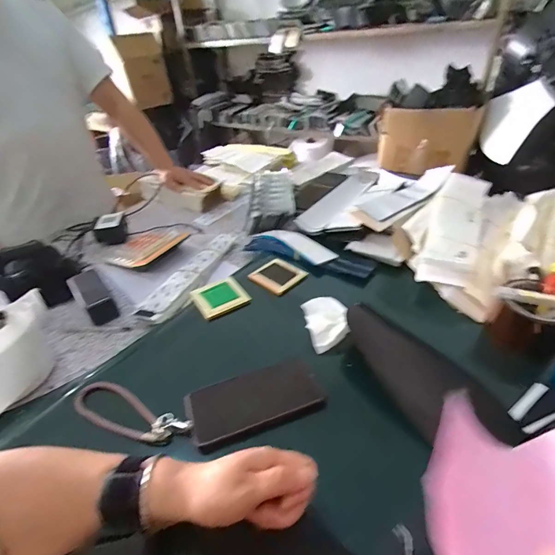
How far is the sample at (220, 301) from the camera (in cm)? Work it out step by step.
Edges: (196, 307), (242, 288)
Physical size ≈ 8.8 cm
Size in pixels = sqrt((242 - 196)^2 + (307 - 288)^2) = 50 px
Focal length ≈ 340 px
Depth = focal length * physical size / size in pixels = 340 * 8.8 / 50 = 59.8 cm
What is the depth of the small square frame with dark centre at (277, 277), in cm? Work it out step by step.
Edges: (247, 276), (308, 273)
Physical size ≈ 11.5 cm
Size in pixels = sqrt((308 - 247)^2 + (276 - 273)^2) = 61 px
Depth = focal length * physical size / size in pixels = 340 * 11.5 / 61 = 64.1 cm
